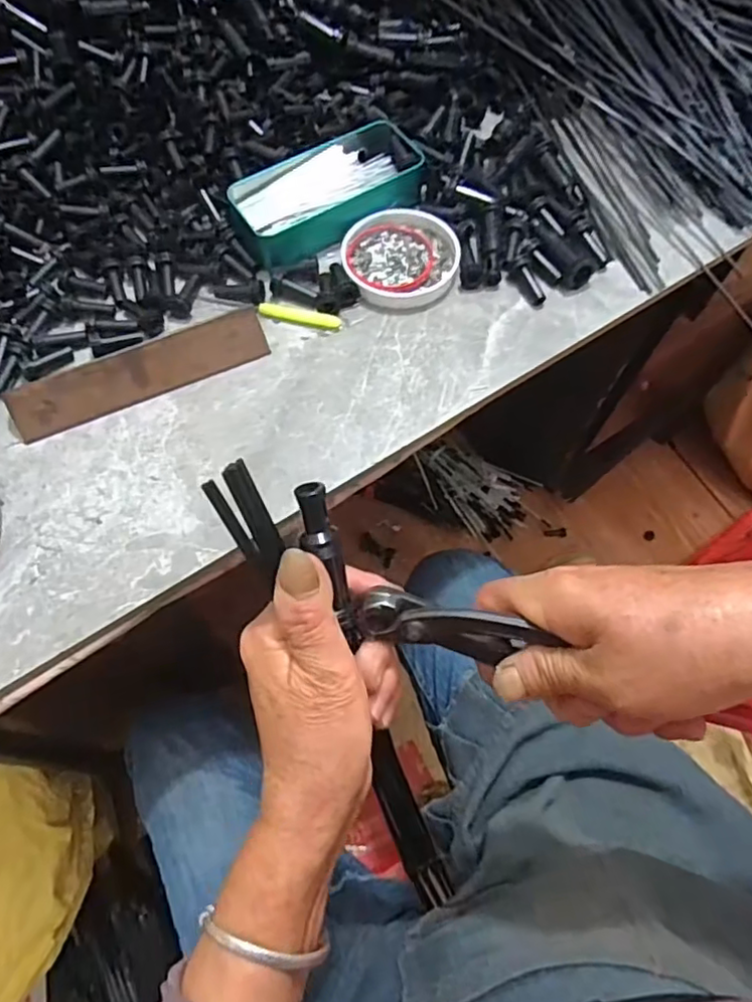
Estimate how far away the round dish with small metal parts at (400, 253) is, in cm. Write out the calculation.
Endpoints: (340, 257), (461, 257)
Actual size ≈ 9.2 cm
Apparent size = 461 - 340 = 121 px
Focal length ≈ 630 px
Depth = focal length * actual size / apparent size = 630 * 9.2 / 121 = 47.9 cm
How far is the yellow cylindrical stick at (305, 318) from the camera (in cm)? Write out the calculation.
Endpoints: (257, 308), (342, 325)
Actual size ≈ 6.5 cm
Apparent size = sqrt((342 - 257)^2 + (325 - 308)^2) = 87 px
Depth = focal length * actual size / apparent size = 630 * 6.5 / 87 = 47.1 cm
